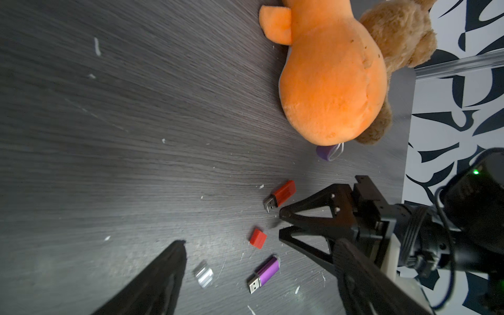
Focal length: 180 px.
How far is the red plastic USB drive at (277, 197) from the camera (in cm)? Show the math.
Physical size ≈ 5.1 cm
Edges: (264, 208), (295, 184)
Apparent size = √((295 − 264)² + (208 − 184)²) = 39 px
Depth = focal length × physical size ÷ apparent size = 180 × 5.1 ÷ 39 = 23.5 cm
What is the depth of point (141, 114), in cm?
12.8
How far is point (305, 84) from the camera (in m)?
0.166
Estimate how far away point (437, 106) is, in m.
0.677
